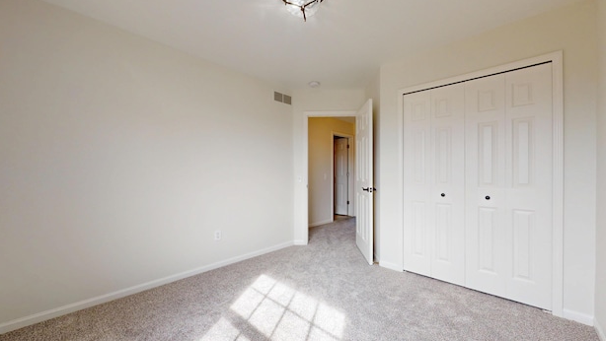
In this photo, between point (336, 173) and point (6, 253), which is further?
point (336, 173)

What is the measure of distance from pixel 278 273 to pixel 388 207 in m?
1.47

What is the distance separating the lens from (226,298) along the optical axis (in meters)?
2.14

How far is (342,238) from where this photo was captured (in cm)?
406

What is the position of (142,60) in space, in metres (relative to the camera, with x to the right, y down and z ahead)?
(-1.52, -1.04, 2.31)

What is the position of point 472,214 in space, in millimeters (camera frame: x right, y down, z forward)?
(1605, 417, 2263)

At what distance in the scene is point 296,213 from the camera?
149 inches

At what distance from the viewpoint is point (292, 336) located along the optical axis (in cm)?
163

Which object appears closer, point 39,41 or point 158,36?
point 39,41

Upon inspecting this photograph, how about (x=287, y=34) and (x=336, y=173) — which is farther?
(x=336, y=173)

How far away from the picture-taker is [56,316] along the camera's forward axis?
6.12 feet

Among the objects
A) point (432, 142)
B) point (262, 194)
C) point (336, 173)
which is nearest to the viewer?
point (432, 142)

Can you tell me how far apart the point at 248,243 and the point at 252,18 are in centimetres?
253

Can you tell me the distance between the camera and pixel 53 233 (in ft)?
6.11

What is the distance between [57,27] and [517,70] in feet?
12.2

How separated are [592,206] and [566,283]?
620 mm

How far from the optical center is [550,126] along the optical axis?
1.87 metres

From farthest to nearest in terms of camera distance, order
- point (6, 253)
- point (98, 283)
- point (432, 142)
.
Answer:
point (432, 142)
point (98, 283)
point (6, 253)

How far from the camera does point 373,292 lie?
2233 mm

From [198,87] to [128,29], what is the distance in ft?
2.44

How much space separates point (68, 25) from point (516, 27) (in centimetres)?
364

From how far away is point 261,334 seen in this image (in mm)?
1657

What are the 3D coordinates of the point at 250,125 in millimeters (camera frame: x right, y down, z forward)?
(-701, -596, 3217)
